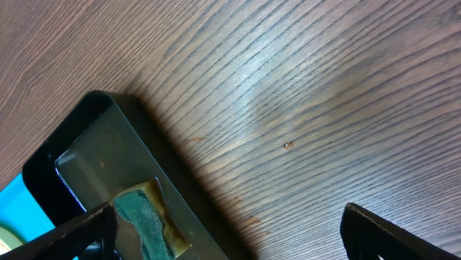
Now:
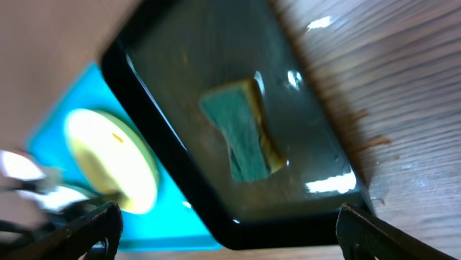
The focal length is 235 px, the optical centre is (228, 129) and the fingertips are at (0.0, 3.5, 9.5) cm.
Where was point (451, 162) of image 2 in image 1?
[301, 232]
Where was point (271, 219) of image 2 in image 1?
out of view
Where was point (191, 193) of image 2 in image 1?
out of view
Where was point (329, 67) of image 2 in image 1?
[205, 168]
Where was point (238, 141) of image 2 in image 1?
[143, 232]
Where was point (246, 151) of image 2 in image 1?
[152, 240]
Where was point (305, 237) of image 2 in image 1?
out of view
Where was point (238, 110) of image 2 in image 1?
[141, 206]
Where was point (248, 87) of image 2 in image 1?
[148, 186]
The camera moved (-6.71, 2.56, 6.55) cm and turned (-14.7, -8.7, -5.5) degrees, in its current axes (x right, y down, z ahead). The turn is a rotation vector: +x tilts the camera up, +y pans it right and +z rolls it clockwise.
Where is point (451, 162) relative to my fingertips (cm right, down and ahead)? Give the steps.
Match in image 1: (301, 232)
Lens distortion: small
Without the rotation = (301, 232) rotated by (14.7, 8.7, 5.5) degrees = (327, 178)
Parallax in x = 327 - 451 = -124 px
Pixels from centre = 327 - 228 = 99 px
Depth = (focal length · move right - pixels from centre · move ahead) / parallax = (235 · (-6.71) - 99 · 6.55) / (-124) = (-1576.85 - 648.45) / (-124) = -2225.3 / (-124) = 17.9 cm
Right of the camera ≈ 17.3 cm
Down from the camera ≈ 2.6 cm
From the fingertips = (right, down, depth) - fingertips = (17.3, 2.6, 17.9) - (0.0, 3.5, 9.5) = (17.3, -0.9, 8.4) cm
Is that point where the fingertips would close? no
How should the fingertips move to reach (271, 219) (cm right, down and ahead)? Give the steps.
Match in image 1: out of view, so can't triangulate
Depth by eye ≈ 28.5 cm
Right of the camera = (x - centre x) · depth / focal length = (271 - 228) · 28.5 / 235 = 5.2 cm
Down from the camera = (y - centre y) · depth / focal length = (219 - 129) · 28.5 / 235 = 10.9 cm
From the fingertips = (right, down, depth) - fingertips = (5.2, 10.9, 28.5) - (0.0, 3.5, 9.5) = (5.2, 7.4, 19.0) cm
Is that point where the fingertips would close? no
